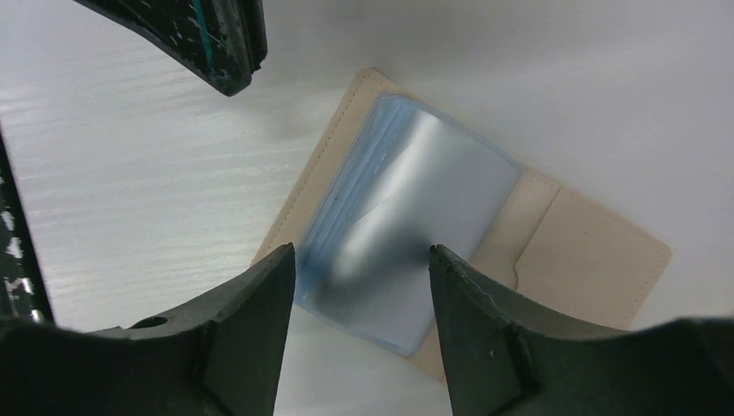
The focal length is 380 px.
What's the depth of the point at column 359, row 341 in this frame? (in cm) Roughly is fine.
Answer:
17
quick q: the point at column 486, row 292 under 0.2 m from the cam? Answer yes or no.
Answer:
yes
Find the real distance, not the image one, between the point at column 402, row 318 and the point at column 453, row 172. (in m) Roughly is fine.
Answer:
0.07
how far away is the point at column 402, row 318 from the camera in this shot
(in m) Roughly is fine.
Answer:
0.17
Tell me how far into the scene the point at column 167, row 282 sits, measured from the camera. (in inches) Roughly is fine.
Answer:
7
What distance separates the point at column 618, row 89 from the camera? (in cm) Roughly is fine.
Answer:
16
